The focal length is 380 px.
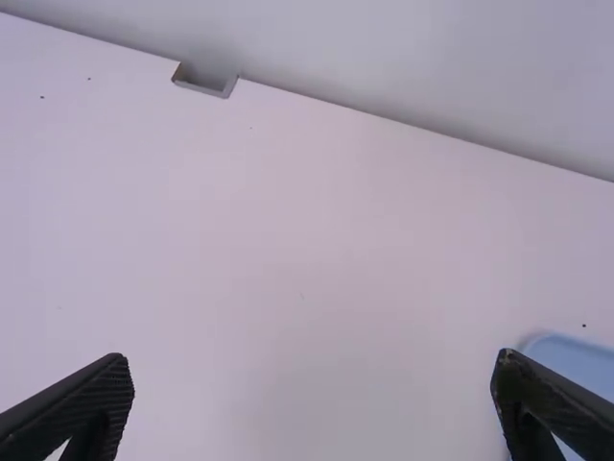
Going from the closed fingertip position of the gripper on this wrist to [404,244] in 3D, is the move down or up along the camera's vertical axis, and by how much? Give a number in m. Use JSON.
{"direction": "up", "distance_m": 0.026}

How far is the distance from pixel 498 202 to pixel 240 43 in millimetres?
309

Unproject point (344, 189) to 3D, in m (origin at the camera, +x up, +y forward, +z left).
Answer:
(0.043, 0.361, -0.035)

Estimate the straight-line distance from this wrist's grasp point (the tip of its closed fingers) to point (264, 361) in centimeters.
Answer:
21.6

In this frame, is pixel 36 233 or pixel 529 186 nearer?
pixel 36 233

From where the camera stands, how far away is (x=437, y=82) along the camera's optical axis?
0.367 m

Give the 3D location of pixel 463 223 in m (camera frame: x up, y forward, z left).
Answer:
(0.011, 0.358, -0.148)

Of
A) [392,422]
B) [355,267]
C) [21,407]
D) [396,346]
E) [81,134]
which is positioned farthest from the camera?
[81,134]

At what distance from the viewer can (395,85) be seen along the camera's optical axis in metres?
0.385

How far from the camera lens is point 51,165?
0.346 meters

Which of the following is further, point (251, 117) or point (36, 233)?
point (251, 117)

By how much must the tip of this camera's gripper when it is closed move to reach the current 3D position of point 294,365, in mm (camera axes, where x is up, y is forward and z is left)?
(-69, 204, 12)

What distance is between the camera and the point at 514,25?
300 mm

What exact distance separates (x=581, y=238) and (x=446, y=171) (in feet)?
0.473

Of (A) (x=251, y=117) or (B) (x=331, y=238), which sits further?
(A) (x=251, y=117)

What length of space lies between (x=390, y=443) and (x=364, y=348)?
0.072m

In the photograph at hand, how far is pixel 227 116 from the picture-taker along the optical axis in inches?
15.07

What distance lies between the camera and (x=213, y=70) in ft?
1.415

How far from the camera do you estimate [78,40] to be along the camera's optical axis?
40.5 centimetres

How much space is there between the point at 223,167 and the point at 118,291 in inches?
5.65

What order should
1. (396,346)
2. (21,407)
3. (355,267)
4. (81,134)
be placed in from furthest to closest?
(81,134) → (355,267) → (396,346) → (21,407)

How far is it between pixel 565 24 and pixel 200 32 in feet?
1.092

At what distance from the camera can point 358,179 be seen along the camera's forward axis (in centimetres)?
36.7

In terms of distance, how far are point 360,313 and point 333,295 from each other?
0.089ft

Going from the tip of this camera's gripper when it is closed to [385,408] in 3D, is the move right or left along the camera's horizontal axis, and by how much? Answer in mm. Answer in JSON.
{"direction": "right", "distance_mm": 59}

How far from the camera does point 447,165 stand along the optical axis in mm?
381

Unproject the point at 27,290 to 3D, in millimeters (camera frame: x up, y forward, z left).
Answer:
(-45, 304, 229)
